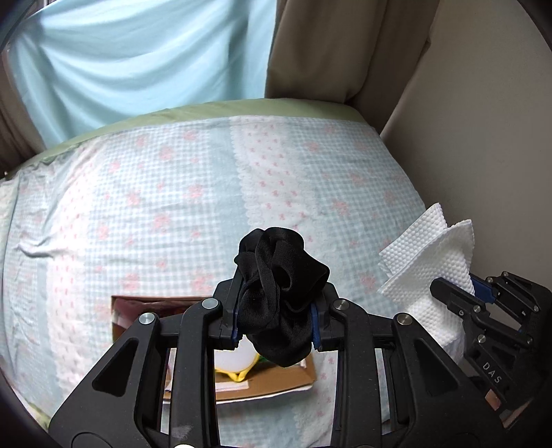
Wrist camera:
> Point 327,229 vs the open cardboard box at 272,383, which is nearer the lens?
the open cardboard box at 272,383
> the towel at 428,265 further from lens than the bunched black cloth at 279,293
Answer yes or no.
yes
> Verify: point 381,337 has smaller depth from the camera than point 432,268. Answer yes or no.
yes
> Is point 252,168 or is point 285,356 the farther one from the camera?
point 252,168
> is point 323,89 more distant from the lens than point 397,234
Answer yes or no.
yes
> Judging from the image, how far is the bunched black cloth at 279,293 from point 285,356?
32 mm
> What's the straight distance from the open cardboard box at 272,383 over to point 432,268?
297 mm
